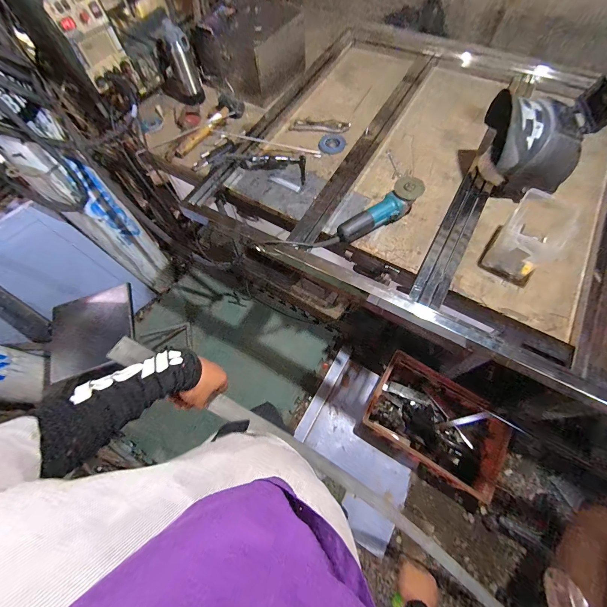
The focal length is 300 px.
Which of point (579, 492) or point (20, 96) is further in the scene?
point (579, 492)

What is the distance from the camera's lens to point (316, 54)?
4.012 ft

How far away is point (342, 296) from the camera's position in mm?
1551

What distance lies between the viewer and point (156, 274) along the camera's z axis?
1.60 m

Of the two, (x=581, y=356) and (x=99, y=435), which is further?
(x=581, y=356)

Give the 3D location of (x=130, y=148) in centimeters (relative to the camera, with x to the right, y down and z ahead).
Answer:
(-71.0, -63.5, 122.1)

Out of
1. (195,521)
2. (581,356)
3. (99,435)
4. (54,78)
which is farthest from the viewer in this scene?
(54,78)

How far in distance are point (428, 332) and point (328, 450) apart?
2.305 feet

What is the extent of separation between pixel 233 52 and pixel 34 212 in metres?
0.95

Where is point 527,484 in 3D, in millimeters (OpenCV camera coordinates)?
(969, 783, 1288)

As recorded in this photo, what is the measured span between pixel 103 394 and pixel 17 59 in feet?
4.89

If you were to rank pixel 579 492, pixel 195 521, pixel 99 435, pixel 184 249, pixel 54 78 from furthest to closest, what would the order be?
1. pixel 184 249
2. pixel 579 492
3. pixel 54 78
4. pixel 99 435
5. pixel 195 521

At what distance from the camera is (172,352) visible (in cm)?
46.5

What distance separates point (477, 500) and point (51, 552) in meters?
1.55

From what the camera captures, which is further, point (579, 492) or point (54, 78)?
point (579, 492)

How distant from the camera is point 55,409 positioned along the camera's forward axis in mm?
358

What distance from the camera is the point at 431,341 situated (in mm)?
1342

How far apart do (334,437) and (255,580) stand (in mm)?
1251

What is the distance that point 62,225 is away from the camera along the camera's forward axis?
1208 mm

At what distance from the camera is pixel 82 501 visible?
211 millimetres

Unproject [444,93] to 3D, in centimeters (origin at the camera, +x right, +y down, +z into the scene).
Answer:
(54.6, -81.4, 115.1)

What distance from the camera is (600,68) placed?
141.0 centimetres

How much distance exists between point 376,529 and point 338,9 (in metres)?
2.93
